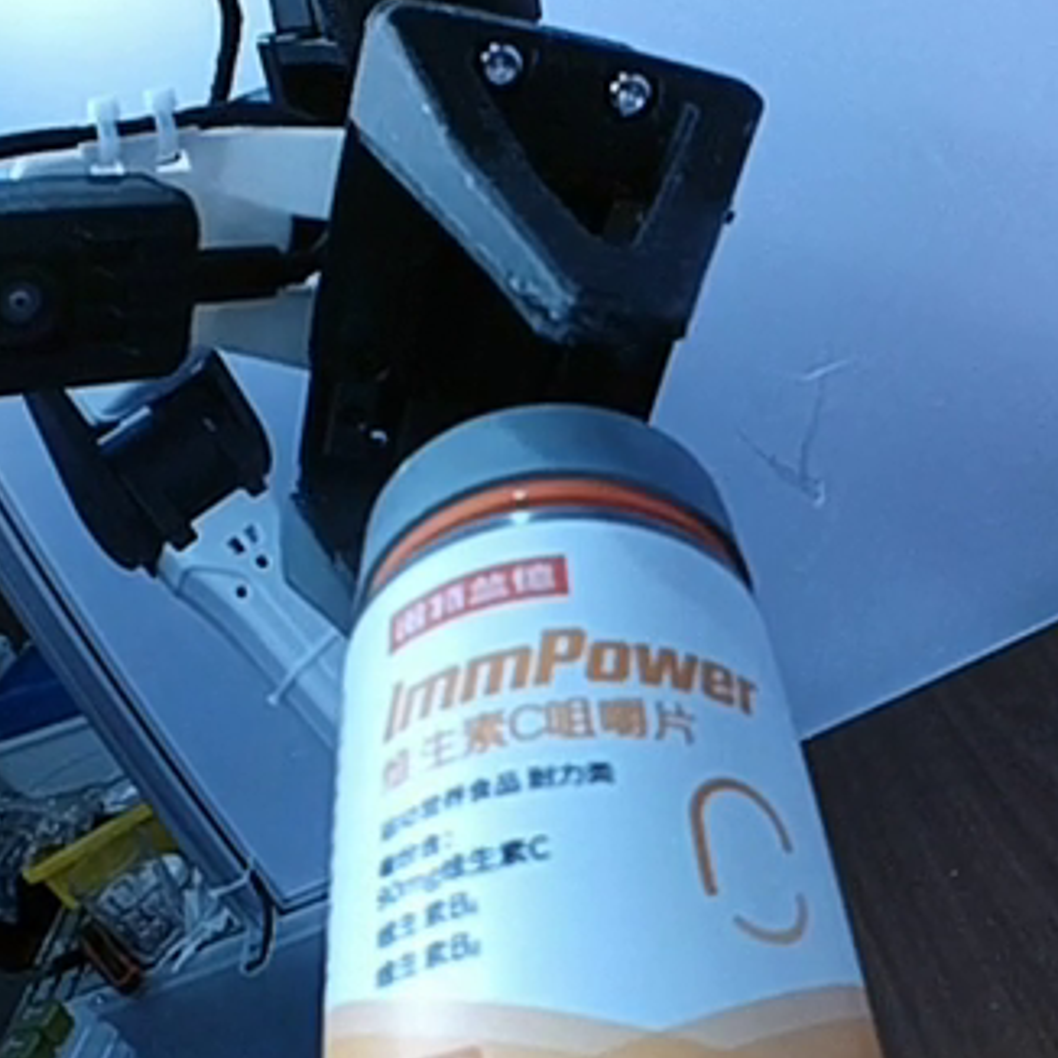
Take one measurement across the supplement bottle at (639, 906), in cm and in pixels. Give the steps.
Physical span ≈ 4.5 cm
Endpoints: (333, 915), (840, 901)
Span in pixels = √((840 - 333)² + (915 - 901)²) = 507 px
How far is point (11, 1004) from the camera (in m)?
2.369
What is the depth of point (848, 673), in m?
0.777
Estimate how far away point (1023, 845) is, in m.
0.558
